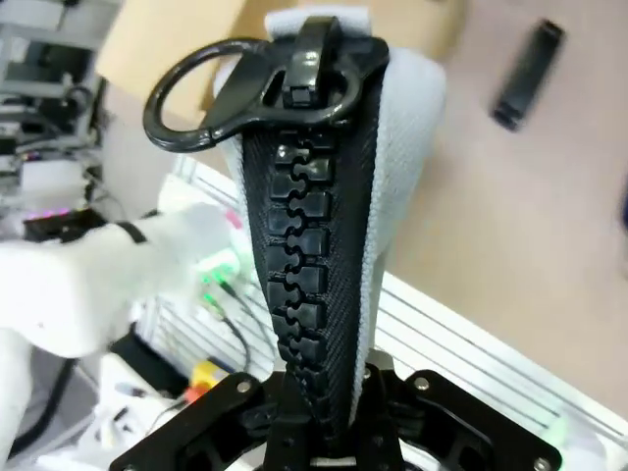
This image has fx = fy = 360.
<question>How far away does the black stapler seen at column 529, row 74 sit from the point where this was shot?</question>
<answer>Maybe 247 mm.</answer>
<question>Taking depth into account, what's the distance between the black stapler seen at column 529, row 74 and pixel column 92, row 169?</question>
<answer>About 2382 mm, straight-line.</answer>
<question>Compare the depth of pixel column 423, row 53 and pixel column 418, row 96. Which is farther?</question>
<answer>Looks like pixel column 423, row 53.</answer>
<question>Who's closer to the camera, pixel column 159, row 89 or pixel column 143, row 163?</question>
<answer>Pretty sure it's pixel column 159, row 89.</answer>
